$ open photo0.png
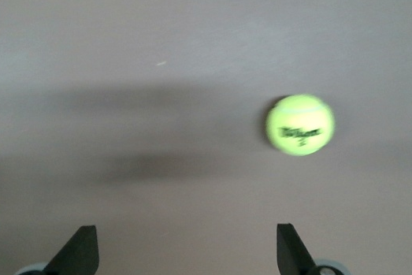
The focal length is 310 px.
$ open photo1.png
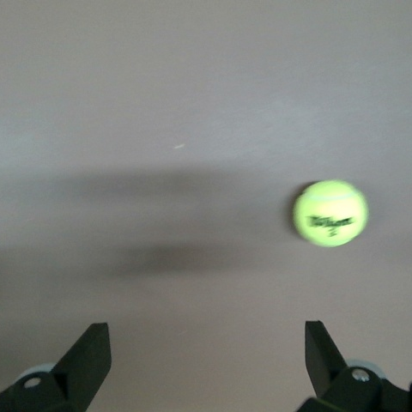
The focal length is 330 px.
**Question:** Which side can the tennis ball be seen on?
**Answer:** right

